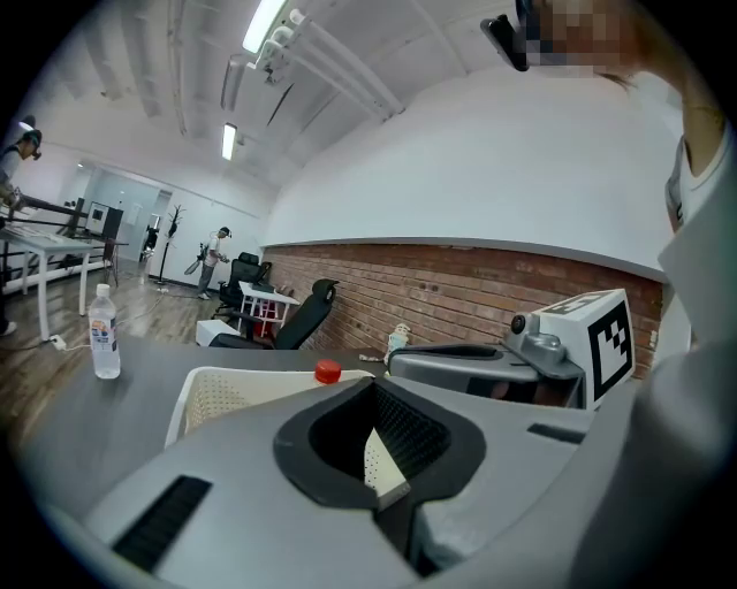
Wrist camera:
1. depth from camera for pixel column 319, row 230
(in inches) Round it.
Looks like 64 in.
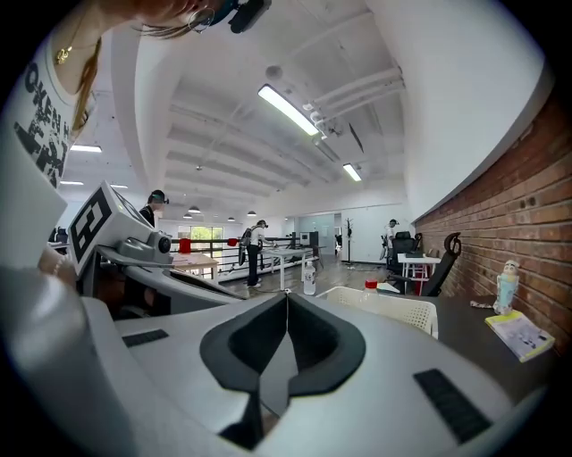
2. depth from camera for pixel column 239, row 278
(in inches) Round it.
Looks like 128 in.
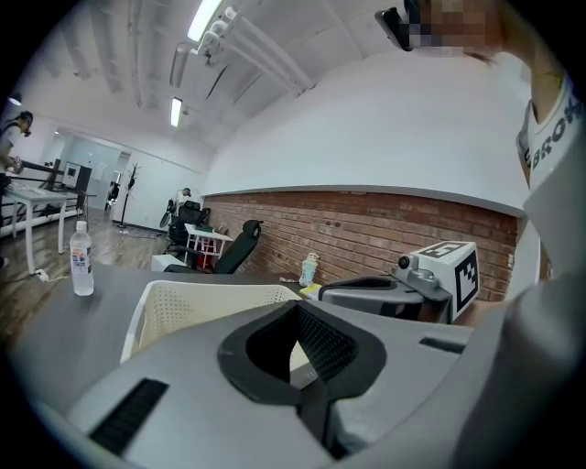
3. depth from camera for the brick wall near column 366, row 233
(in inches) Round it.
Looks like 31 in.
